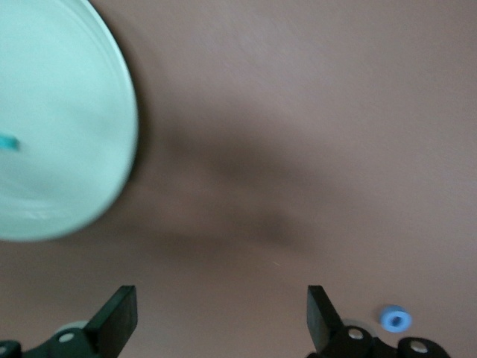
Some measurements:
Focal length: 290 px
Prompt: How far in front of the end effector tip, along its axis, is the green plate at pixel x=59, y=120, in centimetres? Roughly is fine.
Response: The green plate at pixel x=59, y=120 is 6 centimetres ahead.

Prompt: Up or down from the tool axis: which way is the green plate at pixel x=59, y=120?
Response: Move the gripper up.

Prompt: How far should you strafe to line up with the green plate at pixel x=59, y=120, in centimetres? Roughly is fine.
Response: Something like 13 centimetres left.

